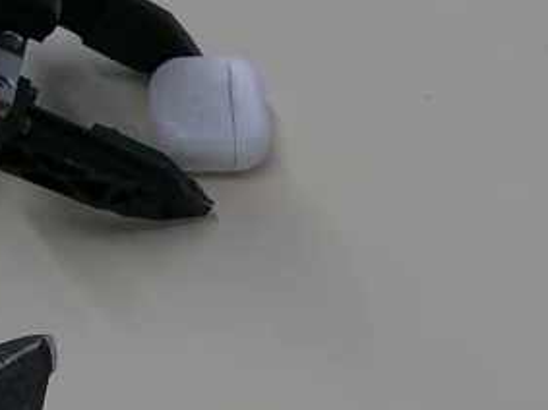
gripper aperture needed for the case? Answer: Approx. 45 mm
